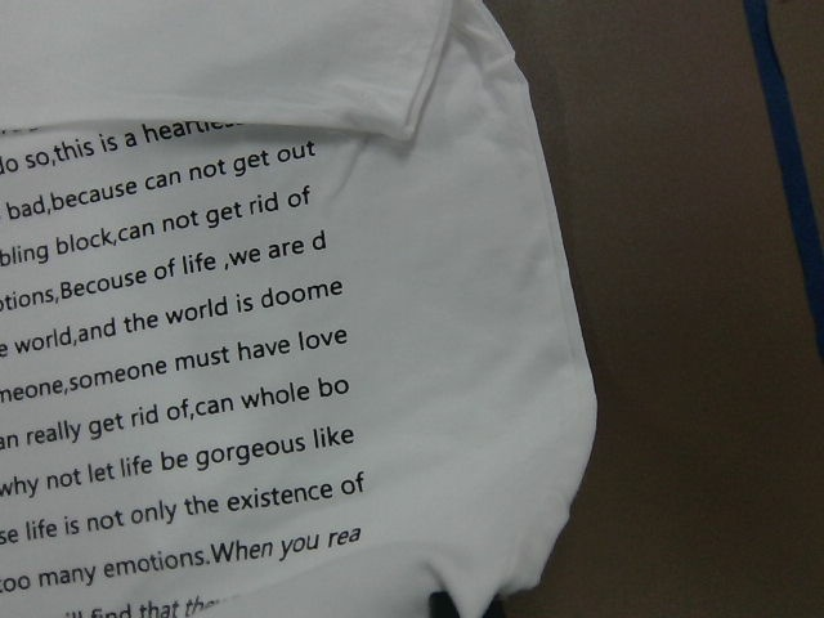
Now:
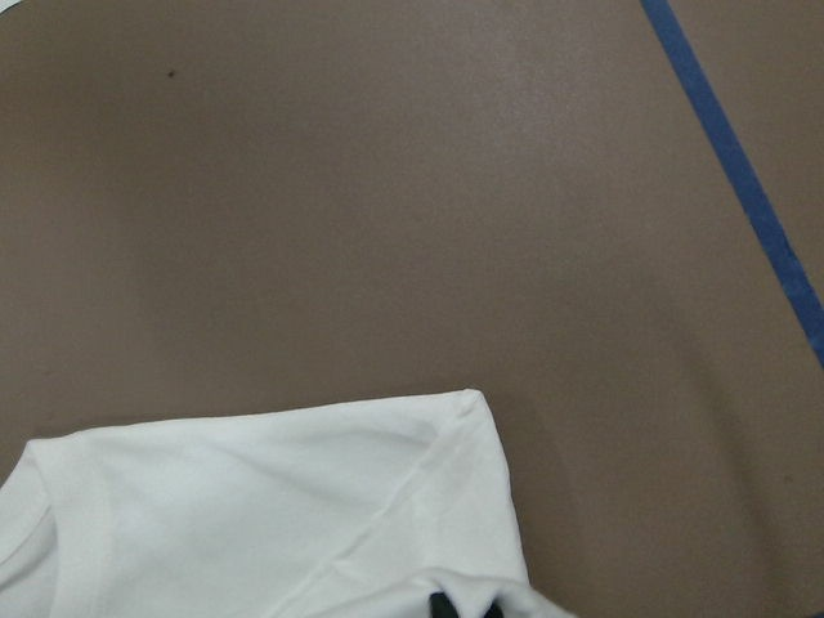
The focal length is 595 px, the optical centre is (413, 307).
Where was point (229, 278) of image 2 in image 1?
out of view
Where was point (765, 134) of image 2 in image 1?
out of view
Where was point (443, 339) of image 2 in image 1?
out of view
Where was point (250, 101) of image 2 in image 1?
out of view
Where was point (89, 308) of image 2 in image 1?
out of view
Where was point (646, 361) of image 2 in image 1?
out of view
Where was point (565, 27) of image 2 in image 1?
out of view
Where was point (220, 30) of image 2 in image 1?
out of view
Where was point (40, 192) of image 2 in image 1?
out of view
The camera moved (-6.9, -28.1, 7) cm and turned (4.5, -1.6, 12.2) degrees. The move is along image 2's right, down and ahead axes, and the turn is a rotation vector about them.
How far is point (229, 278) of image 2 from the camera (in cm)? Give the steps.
In image 1: out of view, so can't triangulate
Depth by eye ~ 26.9 cm
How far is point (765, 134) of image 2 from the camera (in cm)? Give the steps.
In image 1: out of view, so can't triangulate
Depth by eye ~ 23.6 cm
